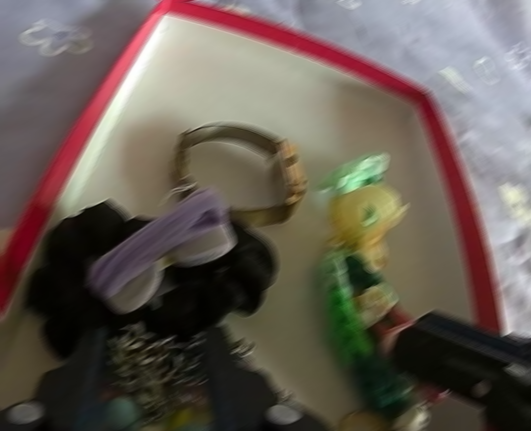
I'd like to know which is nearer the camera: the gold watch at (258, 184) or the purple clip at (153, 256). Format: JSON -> {"estimate": "purple clip"}
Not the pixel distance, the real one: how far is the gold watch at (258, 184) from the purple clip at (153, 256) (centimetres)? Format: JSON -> {"estimate_cm": 9.7}
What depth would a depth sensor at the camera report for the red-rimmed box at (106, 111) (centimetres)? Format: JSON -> {"estimate_cm": 17.7}
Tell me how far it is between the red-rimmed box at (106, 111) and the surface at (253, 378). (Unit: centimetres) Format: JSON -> {"estimate_cm": 14.2}
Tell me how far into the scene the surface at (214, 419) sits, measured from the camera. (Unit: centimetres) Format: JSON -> {"estimate_cm": 8.5}
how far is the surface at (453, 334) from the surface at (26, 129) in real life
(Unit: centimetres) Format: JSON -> {"estimate_cm": 20.5}
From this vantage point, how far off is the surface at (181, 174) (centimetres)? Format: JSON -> {"estimate_cm": 17.8}
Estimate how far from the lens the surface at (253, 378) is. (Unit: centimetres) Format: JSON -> {"estimate_cm": 9.4}
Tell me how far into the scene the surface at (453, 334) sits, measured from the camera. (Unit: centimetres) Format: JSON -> {"estimate_cm": 14.7}
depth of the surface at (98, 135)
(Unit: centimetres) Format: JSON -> {"estimate_cm": 17.1}
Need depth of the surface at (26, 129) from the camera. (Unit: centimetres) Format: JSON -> {"estimate_cm": 15.9}
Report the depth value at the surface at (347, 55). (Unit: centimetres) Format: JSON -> {"estimate_cm": 28.4}
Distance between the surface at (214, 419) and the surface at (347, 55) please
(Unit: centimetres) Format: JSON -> {"estimate_cm": 26.8}
